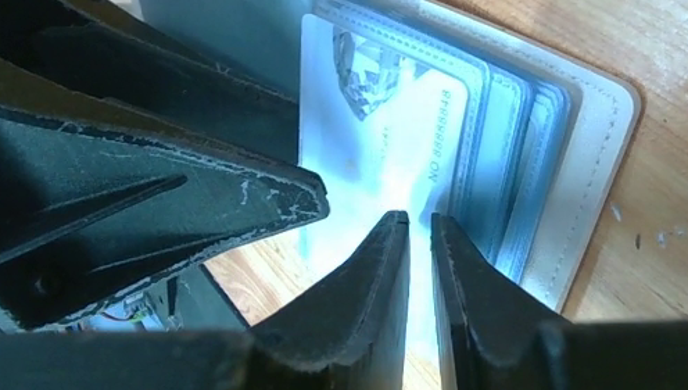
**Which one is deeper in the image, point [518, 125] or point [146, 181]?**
Point [146, 181].

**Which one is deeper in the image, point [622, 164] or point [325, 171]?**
Point [325, 171].

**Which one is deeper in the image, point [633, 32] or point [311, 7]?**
Point [311, 7].

